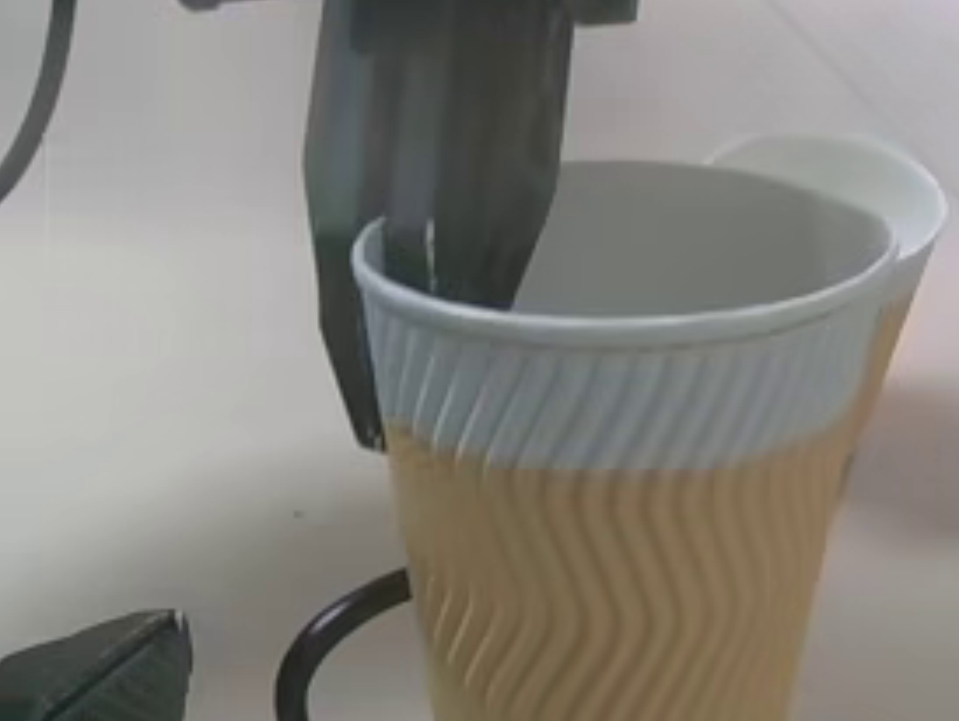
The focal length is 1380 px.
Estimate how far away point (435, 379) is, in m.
0.167
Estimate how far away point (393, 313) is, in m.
0.166
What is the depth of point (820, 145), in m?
0.423
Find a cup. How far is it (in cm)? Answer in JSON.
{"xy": [617, 446], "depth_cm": 16.3}
